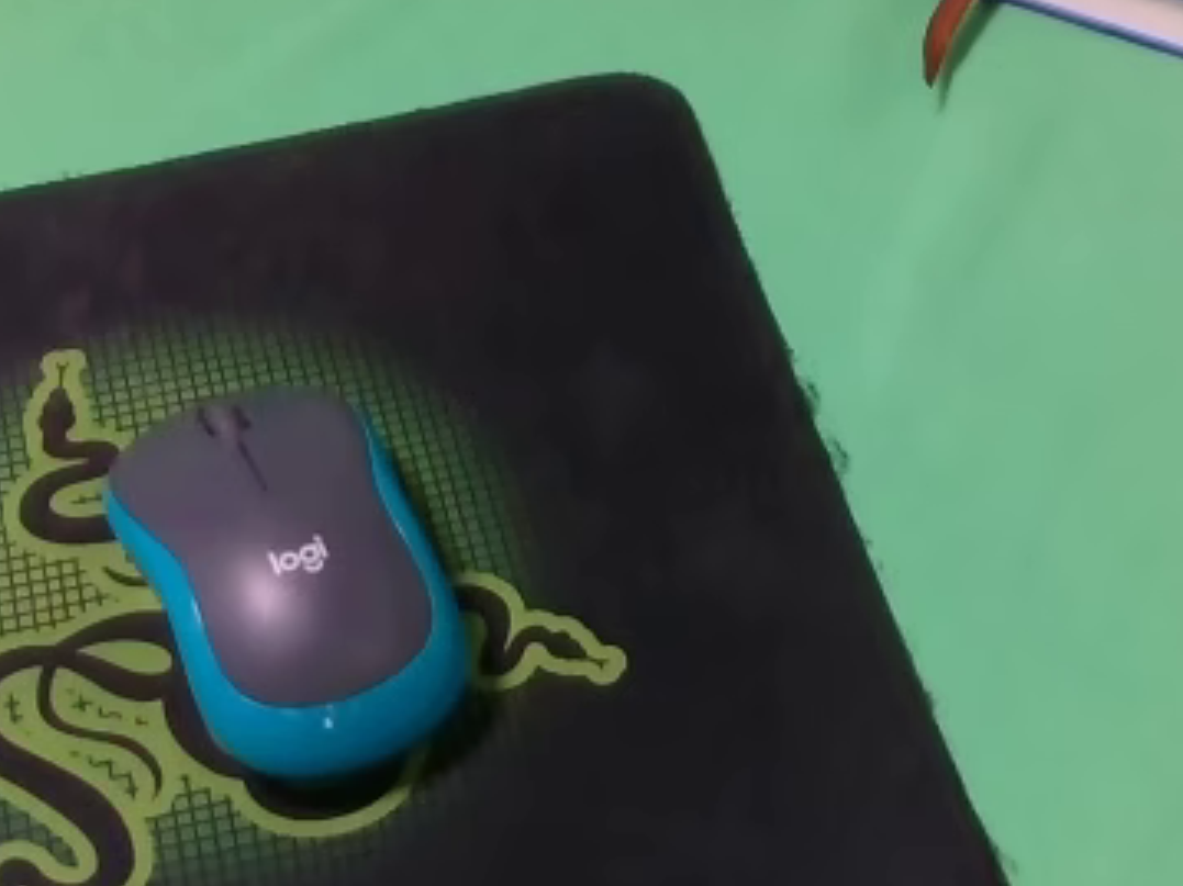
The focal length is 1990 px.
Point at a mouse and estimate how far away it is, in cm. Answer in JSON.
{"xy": [265, 518], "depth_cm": 37.1}
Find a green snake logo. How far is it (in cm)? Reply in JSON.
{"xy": [67, 716], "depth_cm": 39.1}
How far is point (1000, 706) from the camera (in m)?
0.383
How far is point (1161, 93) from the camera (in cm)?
45.9
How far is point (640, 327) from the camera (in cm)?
43.4
